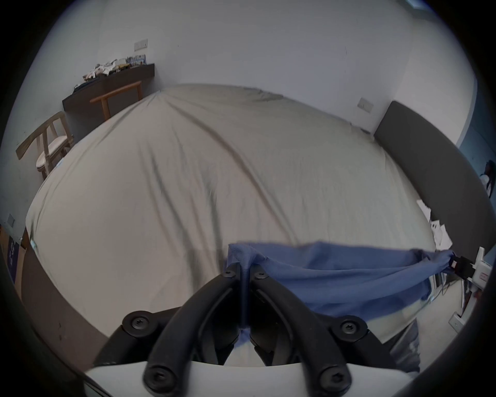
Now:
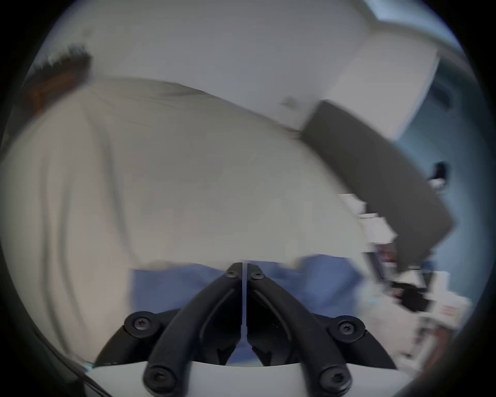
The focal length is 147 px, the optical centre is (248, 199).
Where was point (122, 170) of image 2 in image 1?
[259, 171]
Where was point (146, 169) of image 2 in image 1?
[282, 172]
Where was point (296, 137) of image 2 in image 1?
[371, 139]
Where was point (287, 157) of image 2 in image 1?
[374, 162]
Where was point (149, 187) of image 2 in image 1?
[295, 190]
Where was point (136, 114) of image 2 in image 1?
[233, 114]
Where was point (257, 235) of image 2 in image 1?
[377, 236]
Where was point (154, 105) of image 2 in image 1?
[244, 105]
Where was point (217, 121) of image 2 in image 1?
[309, 124]
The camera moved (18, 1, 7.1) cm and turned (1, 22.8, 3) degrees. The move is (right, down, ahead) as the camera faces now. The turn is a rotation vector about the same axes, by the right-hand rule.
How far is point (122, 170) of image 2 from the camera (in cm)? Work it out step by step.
Match in image 1: (259, 171)
Lens distortion: too large to triangulate
Depth by eye: about 25.6 cm
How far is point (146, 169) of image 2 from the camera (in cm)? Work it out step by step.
Match in image 1: (282, 172)
Lens distortion: too large to triangulate
Depth by eye: about 29.1 cm
